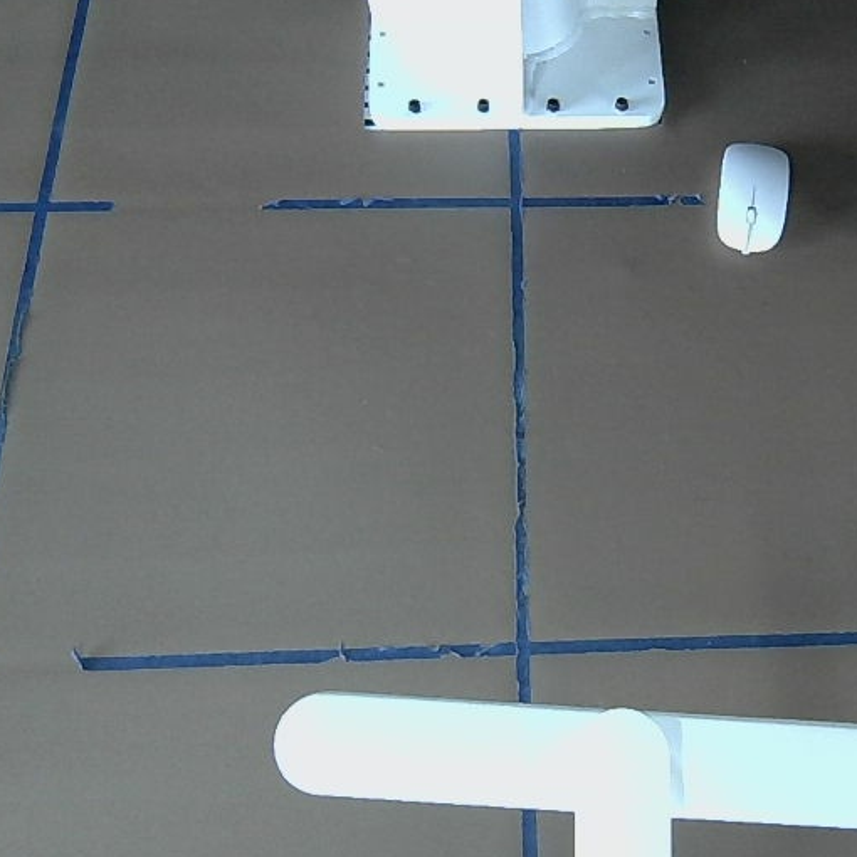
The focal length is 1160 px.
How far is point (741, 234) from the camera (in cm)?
96.8
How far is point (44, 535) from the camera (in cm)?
85.4
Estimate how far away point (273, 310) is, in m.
0.943
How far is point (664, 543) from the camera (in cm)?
87.7
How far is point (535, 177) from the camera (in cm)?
101.2
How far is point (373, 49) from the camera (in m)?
1.054
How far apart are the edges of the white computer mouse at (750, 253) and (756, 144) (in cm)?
10.9
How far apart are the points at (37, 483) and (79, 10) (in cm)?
48.1
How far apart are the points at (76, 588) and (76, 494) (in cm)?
7.7
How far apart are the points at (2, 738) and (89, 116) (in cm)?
54.8
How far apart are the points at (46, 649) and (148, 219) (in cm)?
37.5
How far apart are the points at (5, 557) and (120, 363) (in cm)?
17.5
